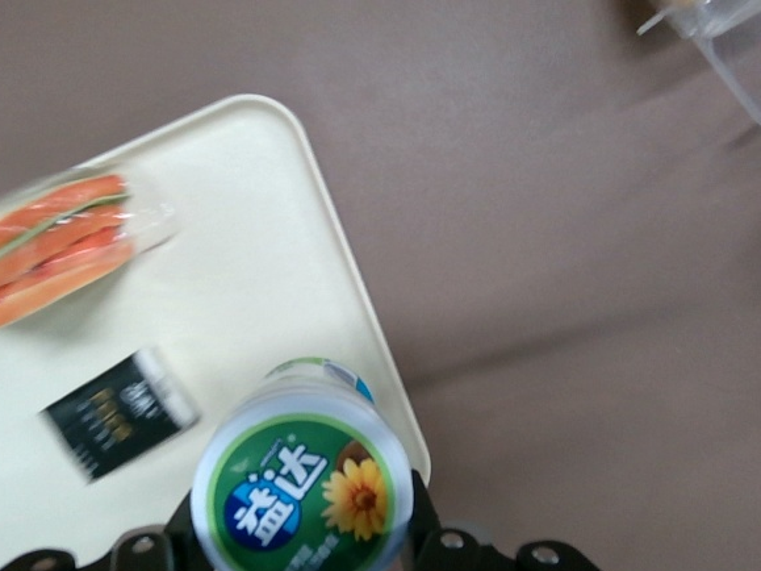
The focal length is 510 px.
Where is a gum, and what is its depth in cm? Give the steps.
Position in the image: (302, 508)
Opposite edges: (229, 419), (386, 567)
Span in the image = √((386 - 229)² + (567 - 419)²) = 216 px
Real span ≈ 5.3 cm
Depth = focal length · real span / span in the image = 510 · 5.3 / 216 = 12.5 cm
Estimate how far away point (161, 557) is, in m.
0.102
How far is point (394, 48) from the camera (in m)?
0.285
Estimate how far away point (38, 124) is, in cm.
30.6
